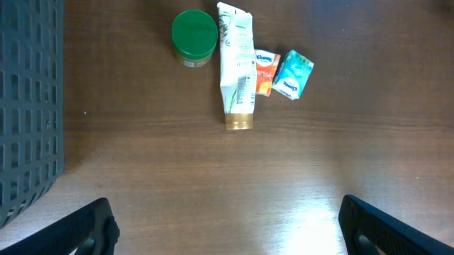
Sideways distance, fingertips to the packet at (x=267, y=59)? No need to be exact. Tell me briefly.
0.07 metres right.
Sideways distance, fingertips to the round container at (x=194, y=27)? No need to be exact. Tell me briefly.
0.05 metres left.
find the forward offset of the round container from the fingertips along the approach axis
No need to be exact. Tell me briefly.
0.29 metres more.
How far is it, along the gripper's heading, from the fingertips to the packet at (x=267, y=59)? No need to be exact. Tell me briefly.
0.35 metres from the fingertips.
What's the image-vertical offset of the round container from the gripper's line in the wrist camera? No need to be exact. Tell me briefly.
0.06 metres up in the wrist view.
